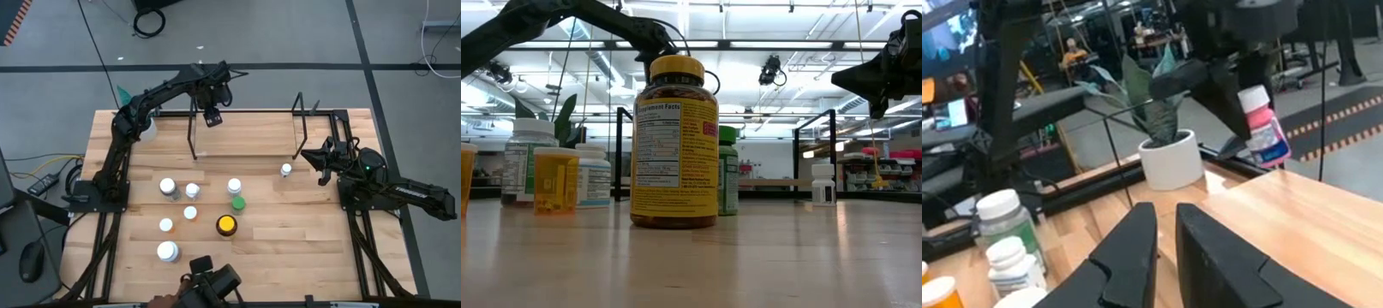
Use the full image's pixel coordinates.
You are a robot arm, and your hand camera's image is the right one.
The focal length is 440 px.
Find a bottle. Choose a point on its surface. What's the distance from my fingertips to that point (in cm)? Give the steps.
Where the fingertips would meet: at (1170, 217), depth ≈ 10.9 cm
Bottle: at (1264, 130), depth ≈ 44.3 cm
Ahead = object depth − fingertip depth = 44.3 − 10.9 = 33.4 cm
Right of the fingertips ≈ 12.8 cm
Down from the fingertips ≈ -3.1 cm
Straight-line distance = √(ahead² + right² + down²) = √(33.4² + 12.8² + (-3.1)²) = 35.9 cm
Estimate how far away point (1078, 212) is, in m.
0.737
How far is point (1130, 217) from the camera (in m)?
0.096
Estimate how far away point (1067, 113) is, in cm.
120.8
